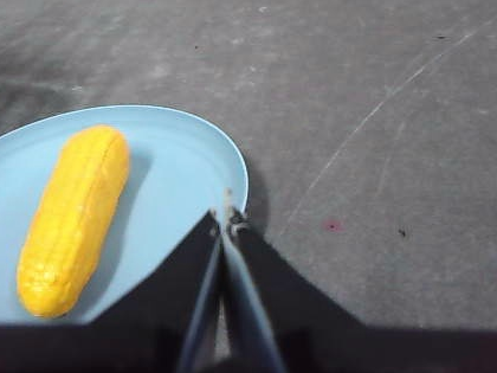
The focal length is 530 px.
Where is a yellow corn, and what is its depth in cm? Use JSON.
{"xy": [60, 253], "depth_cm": 25.9}
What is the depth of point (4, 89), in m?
0.49
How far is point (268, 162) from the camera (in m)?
0.36
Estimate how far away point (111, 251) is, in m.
0.30
